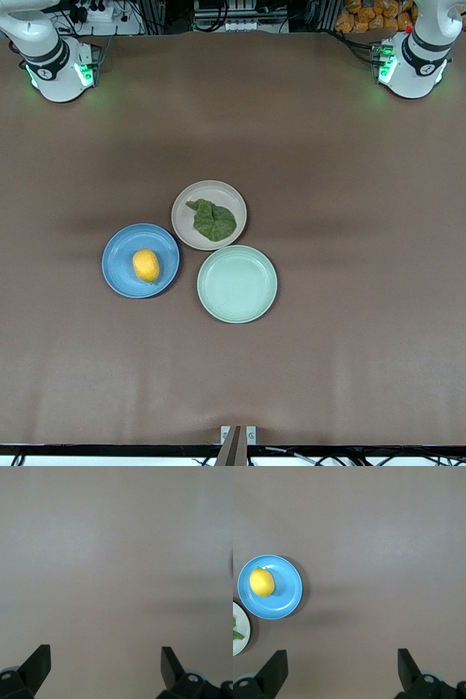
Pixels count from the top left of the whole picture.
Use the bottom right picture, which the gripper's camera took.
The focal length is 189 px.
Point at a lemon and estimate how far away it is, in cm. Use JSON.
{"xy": [262, 583], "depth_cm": 52.9}
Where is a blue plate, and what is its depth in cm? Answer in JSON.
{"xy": [285, 598], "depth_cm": 58.2}
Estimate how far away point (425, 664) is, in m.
0.603
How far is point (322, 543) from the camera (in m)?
0.572
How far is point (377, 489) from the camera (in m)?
0.551
